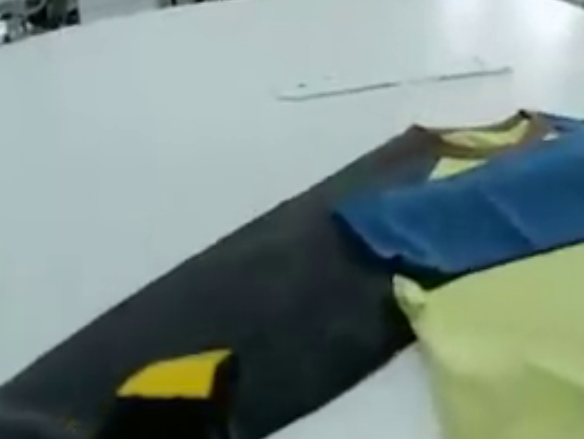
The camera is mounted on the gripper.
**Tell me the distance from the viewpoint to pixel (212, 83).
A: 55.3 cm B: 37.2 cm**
A: 55.3 cm

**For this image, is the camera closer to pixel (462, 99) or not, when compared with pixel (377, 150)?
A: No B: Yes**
A: No

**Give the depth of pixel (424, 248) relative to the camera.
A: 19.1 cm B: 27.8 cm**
B: 27.8 cm

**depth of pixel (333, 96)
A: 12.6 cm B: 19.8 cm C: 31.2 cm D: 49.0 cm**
D: 49.0 cm

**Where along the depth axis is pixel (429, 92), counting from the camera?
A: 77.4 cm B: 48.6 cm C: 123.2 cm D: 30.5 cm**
B: 48.6 cm

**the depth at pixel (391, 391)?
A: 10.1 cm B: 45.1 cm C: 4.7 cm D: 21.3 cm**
D: 21.3 cm

